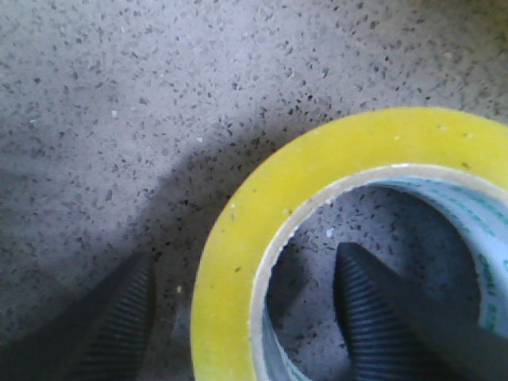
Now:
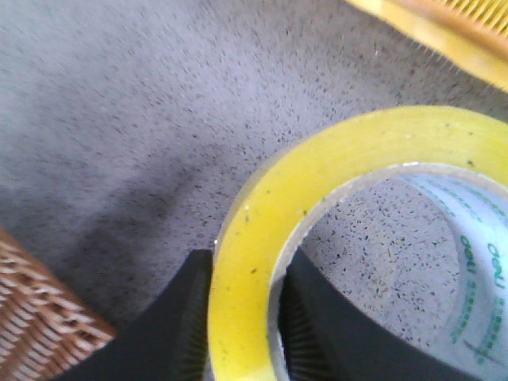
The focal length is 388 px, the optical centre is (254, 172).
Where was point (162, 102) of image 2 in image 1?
[84, 39]
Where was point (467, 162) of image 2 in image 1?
moved
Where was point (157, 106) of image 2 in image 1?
[76, 45]
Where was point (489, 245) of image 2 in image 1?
moved
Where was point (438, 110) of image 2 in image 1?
moved
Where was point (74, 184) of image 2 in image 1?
out of view
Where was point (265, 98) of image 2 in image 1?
[267, 36]
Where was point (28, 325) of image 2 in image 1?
out of view
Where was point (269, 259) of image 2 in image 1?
moved
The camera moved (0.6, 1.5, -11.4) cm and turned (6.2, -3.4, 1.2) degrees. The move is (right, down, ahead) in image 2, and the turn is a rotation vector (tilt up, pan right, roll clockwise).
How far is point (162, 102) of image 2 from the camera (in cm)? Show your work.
In image 1: (84, 39)
Lens distortion: small
Corrected for the turn = (84, 39) rotated by (-6.2, 3.4, -1.2) degrees = (113, 90)
Parallax in x = 113 - 162 = -49 px
Pixels from centre = 113 - 254 = -141 px
Depth = (focal length × move right - pixels from centre × move ahead) / parallax = (388 × 0.6 - (-141) × (-11.4)) / (-49) = (232.8 - 1607.4) / (-49) = -1374.6 / (-49) = 28.1 cm
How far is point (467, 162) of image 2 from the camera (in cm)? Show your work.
In image 1: it moved, so can't triangulate
Depth by eye ≈ 9.4 cm
